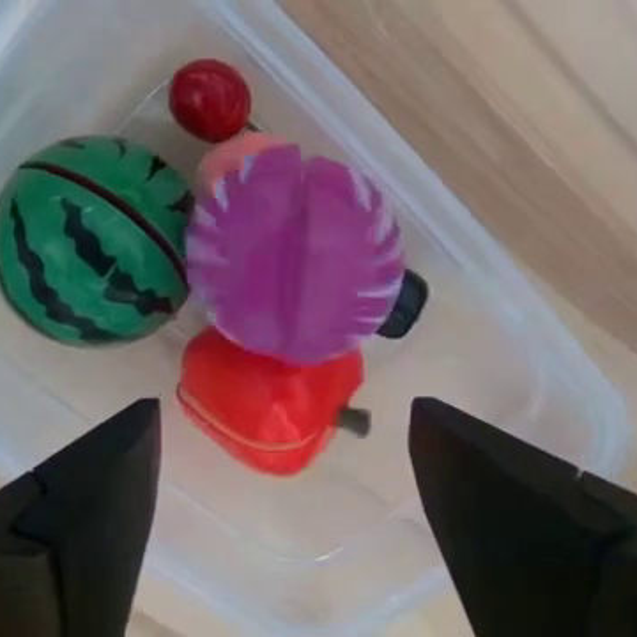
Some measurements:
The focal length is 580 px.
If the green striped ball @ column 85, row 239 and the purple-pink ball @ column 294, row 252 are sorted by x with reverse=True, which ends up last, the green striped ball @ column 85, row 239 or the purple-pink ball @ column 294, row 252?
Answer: The green striped ball.
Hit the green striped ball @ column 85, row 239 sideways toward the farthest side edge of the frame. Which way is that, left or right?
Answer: Right.
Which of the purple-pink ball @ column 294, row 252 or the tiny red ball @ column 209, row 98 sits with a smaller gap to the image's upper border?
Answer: The tiny red ball.
